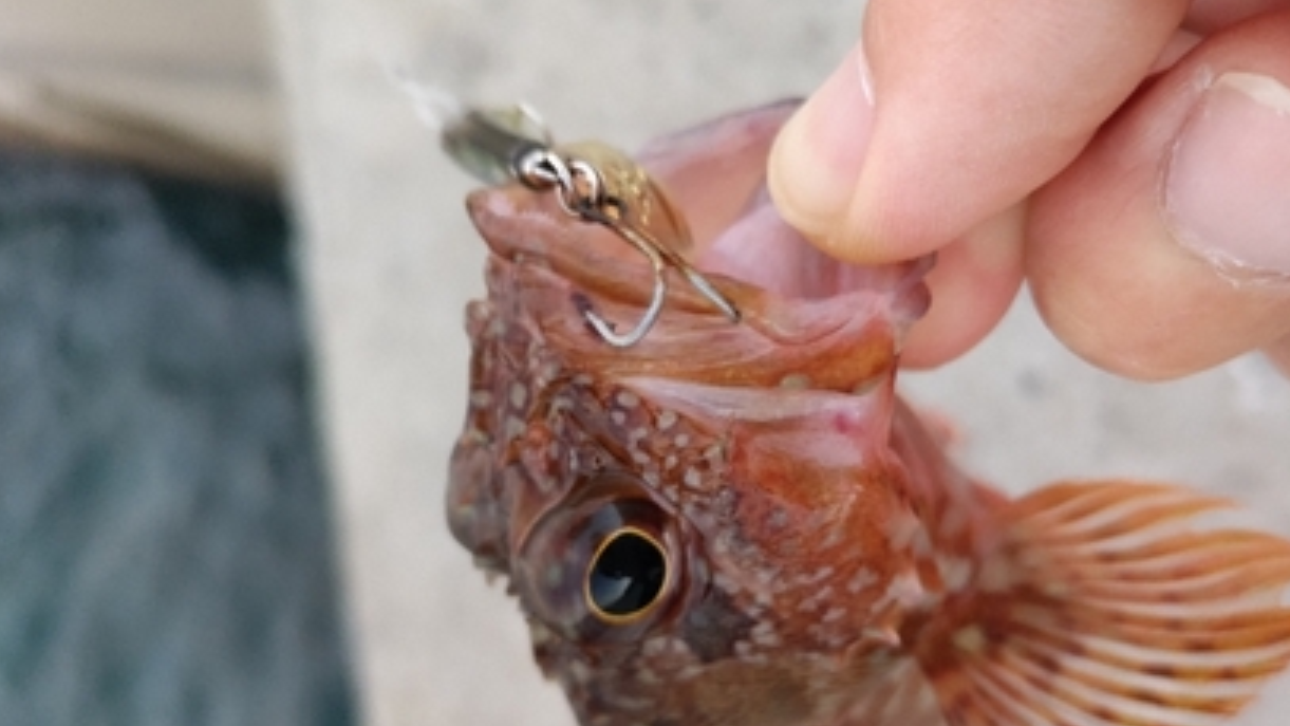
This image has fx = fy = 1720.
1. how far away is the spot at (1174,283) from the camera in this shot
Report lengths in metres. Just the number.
0.106
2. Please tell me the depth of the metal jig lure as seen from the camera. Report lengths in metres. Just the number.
0.097
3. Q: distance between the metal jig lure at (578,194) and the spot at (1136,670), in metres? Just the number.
0.050
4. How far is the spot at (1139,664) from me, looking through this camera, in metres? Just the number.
0.116
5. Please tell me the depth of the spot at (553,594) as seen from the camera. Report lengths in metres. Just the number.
0.100
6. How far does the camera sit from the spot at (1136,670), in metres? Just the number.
0.116
